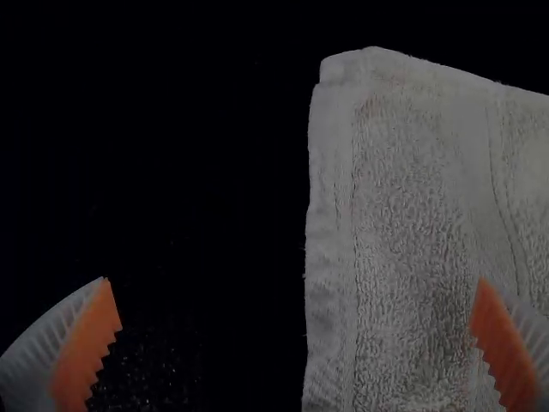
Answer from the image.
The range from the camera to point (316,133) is 19.0 cm.
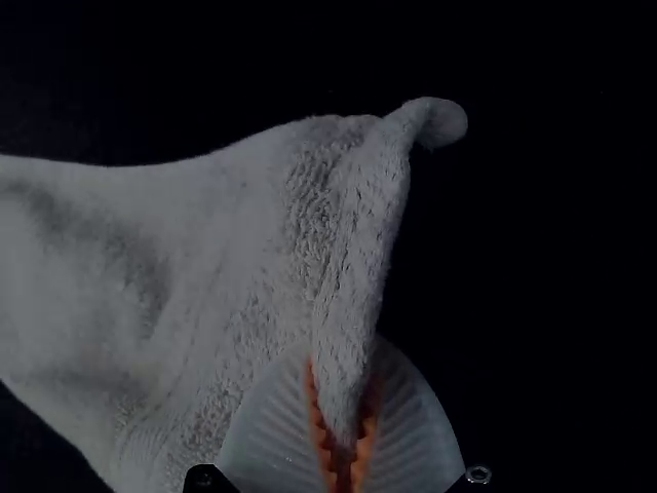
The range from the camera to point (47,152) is 25.9 cm.
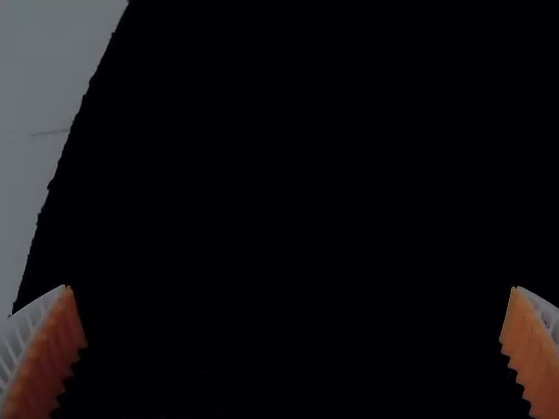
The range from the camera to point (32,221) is 29.6 cm.
